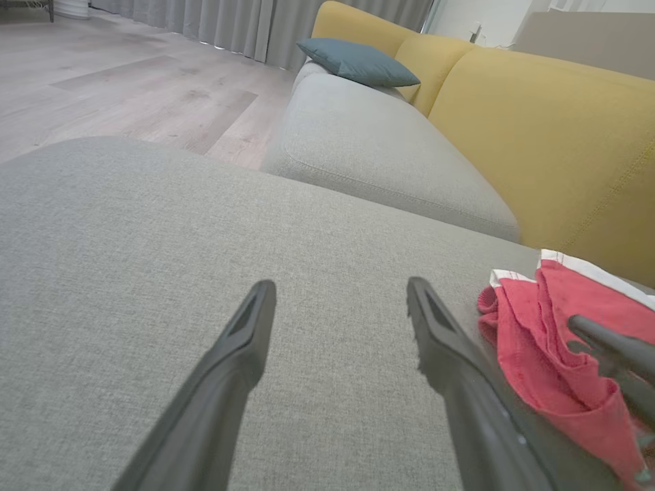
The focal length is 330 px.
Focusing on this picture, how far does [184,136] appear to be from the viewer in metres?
1.369

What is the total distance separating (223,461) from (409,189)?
0.628 metres

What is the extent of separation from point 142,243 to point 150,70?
2181 millimetres

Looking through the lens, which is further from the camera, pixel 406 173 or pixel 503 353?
pixel 406 173

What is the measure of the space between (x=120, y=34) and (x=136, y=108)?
1.654 metres

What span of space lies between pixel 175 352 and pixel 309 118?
69.1cm

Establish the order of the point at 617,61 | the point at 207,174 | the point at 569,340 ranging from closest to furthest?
1. the point at 569,340
2. the point at 207,174
3. the point at 617,61

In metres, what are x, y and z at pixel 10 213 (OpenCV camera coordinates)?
(-0.242, -0.025, 0.254)

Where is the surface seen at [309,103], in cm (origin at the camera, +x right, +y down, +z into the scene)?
(-4.9, -39.0, 93.2)

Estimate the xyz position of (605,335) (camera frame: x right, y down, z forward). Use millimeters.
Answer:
(177, 57, 198)

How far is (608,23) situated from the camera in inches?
41.74

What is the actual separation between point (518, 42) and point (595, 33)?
0.516 metres

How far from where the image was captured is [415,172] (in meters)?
0.682

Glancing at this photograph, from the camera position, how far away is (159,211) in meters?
0.298

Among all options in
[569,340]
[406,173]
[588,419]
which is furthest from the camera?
[406,173]

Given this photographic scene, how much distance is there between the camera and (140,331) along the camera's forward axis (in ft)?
0.648

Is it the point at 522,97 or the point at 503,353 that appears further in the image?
the point at 522,97

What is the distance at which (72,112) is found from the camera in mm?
1247

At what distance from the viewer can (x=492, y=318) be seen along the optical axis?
262 mm

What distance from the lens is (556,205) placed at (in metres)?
0.681

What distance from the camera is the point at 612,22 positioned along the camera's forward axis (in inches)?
41.18

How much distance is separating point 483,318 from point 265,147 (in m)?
1.405

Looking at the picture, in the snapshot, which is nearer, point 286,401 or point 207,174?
point 286,401
